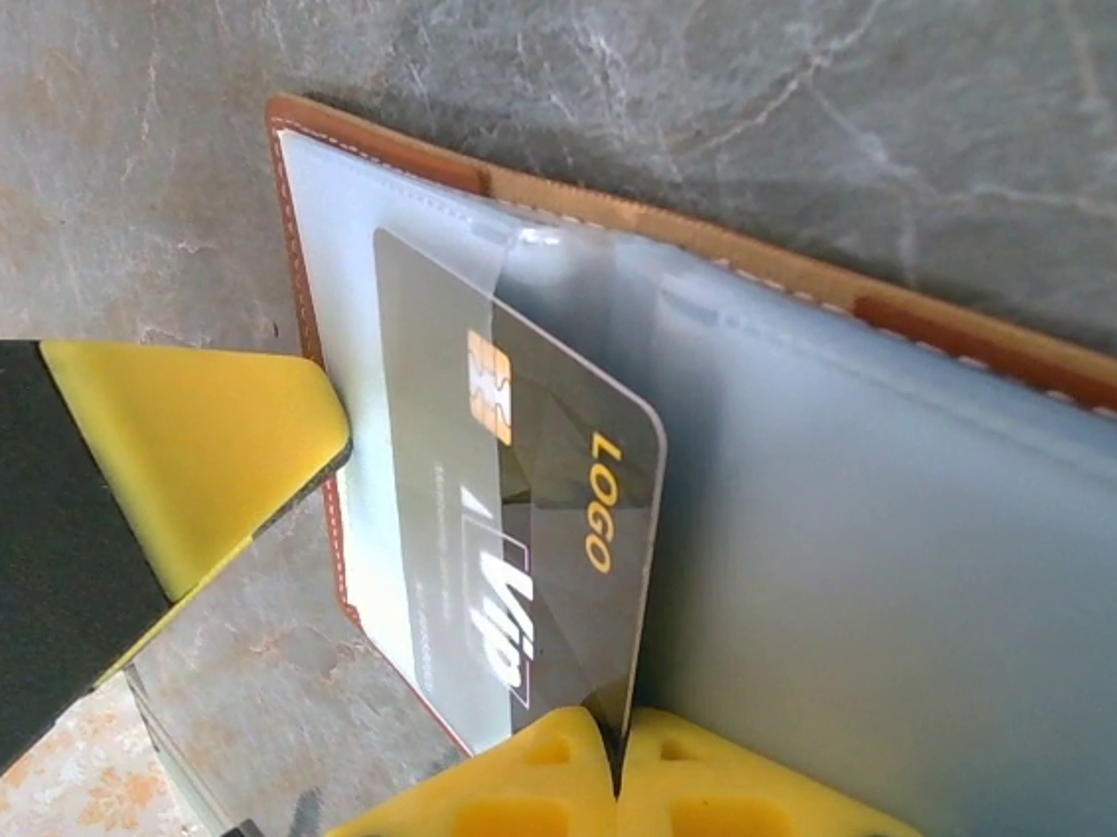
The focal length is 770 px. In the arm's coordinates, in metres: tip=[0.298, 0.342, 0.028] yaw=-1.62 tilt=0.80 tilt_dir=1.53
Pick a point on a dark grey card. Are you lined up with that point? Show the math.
Dark grey card: at (518, 565)
Spot straight below the gripper: (678, 708)
Error right in the image ≈ -0.016 m
Error up in the image ≈ 0.020 m
Image right, in the arm's axes = (cos(yaw), sin(yaw)) = (cos(-1.62), sin(-1.62)) = (-0.049, -0.999)
Image up, in the arm's axes = (-sin(yaw), cos(yaw)) = (0.999, -0.049)
Move = error right × image right + error up × image up = -0.016 × (-0.049, -0.999) + 0.020 × (0.999, -0.049) = (0.021, 0.015) m
New position = tip + move = (0.298, 0.342) + (0.021, 0.015) = (0.319, 0.357) m
Length of the move = √(0.021² + 0.015²) = 0.026 m
Lined up (within 0.02 m)? 0.026 ≥ 0.02, so no
